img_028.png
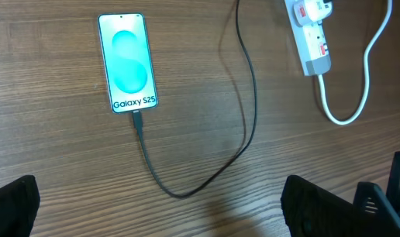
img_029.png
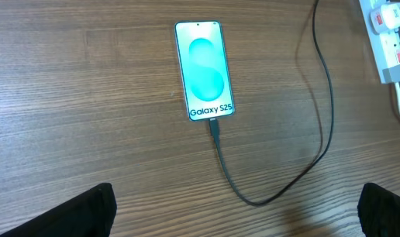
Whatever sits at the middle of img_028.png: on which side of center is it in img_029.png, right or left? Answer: right
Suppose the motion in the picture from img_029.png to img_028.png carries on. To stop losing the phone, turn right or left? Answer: left
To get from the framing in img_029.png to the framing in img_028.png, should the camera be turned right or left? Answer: right
